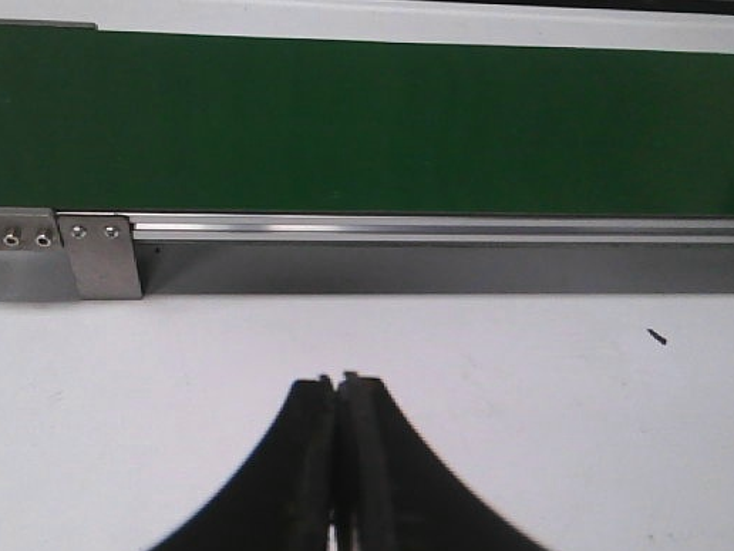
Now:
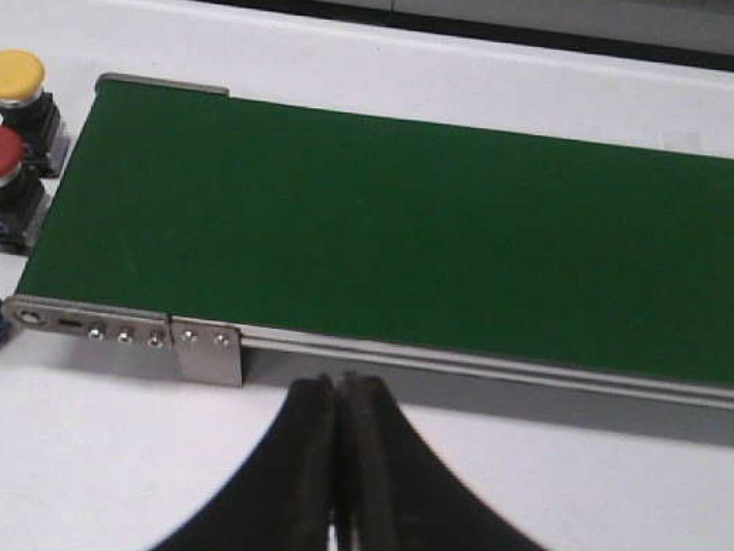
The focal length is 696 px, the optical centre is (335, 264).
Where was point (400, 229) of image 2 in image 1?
[277, 123]
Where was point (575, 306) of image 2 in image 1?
[444, 168]
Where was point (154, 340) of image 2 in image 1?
[42, 238]
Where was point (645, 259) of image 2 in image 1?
[500, 127]
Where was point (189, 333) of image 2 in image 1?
[78, 229]
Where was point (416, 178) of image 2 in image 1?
[287, 82]
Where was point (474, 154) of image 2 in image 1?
[339, 60]
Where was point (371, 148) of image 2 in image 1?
[242, 62]
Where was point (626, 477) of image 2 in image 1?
[515, 329]
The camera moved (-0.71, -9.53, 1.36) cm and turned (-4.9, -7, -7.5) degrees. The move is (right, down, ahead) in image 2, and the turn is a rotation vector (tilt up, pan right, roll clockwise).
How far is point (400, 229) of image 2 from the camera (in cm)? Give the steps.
Match in image 1: (277, 123)
Lens distortion: small
Without the rotation = (277, 123) rotated by (4.9, 7, 7.5) degrees = (385, 59)
Parallax in y = 59 - 229 = -170 px
Pixels from centre = 59 - 264 = -205 px
Depth = (focal length · move down - pixels from centre · move ahead) / parallax = (696 · (-9.53) - (-205) · 1.36) / (-170) = (-6632.88 - (-278.8)) / (-170) = -6354.08 / (-170) = 37.4 cm
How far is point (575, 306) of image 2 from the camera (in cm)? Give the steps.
Match in image 1: (444, 168)
Lens distortion: small
Without the rotation = (444, 168) rotated by (4.9, 7, 7.5) degrees = (552, 124)
Parallax in y = 124 - 306 = -182 px
Pixels from centre = 124 - 264 = -140 px
Depth = (focal length · move down - pixels from centre · move ahead) / parallax = (696 · (-9.53) - (-140) · 1.36) / (-182) = (-6632.88 - (-190.4)) / (-182) = -6442.48 / (-182) = 35.4 cm
